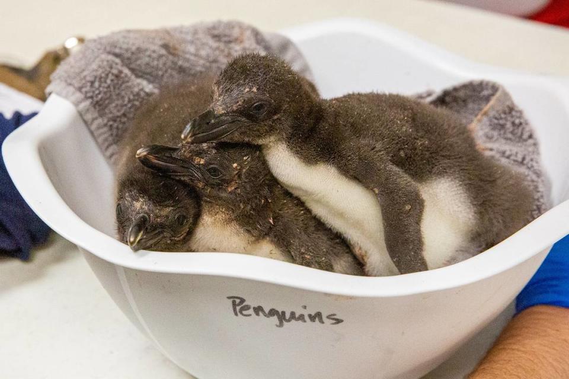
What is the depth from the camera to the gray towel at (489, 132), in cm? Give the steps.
Opposite edges: (426, 90), (546, 210)
Physical size parallel to the image plane ≈ 23.2 cm
Apparent size = √((546 - 426)² + (210 - 90)²) = 170 px
Focal length ≈ 600 px
Depth = focal length × physical size / apparent size = 600 × 23.2 / 170 = 81.9 cm
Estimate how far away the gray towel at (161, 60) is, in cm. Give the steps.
Opposite edges: (85, 125), (288, 38)
Physical size parallel to the image plane ≈ 30.3 cm
Apparent size = √((288 - 85)² + (125 - 38)²) = 221 px
Depth = focal length × physical size / apparent size = 600 × 30.3 / 221 = 82.3 cm
